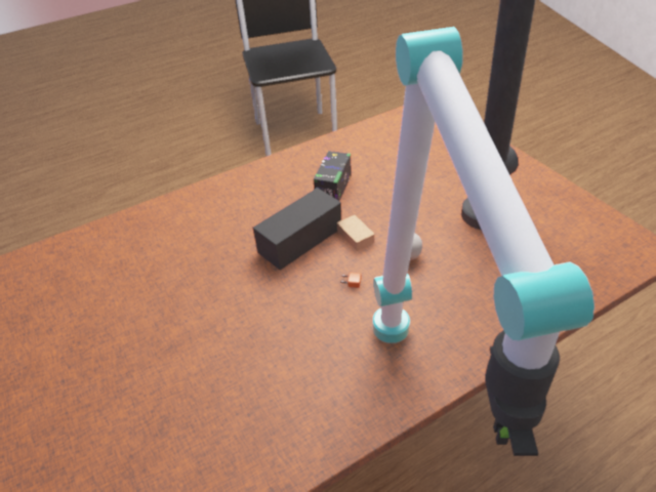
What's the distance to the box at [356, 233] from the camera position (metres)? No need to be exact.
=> Approx. 1.3m
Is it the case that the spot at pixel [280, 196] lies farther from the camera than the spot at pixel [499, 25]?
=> Yes
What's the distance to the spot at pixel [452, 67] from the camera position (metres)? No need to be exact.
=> Approx. 0.6m
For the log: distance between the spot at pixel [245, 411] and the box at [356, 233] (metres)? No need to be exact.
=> Approx. 0.5m
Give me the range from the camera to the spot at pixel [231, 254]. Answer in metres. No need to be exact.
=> Approx. 1.3m
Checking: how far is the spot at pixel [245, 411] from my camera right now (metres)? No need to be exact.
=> Approx. 1.0m
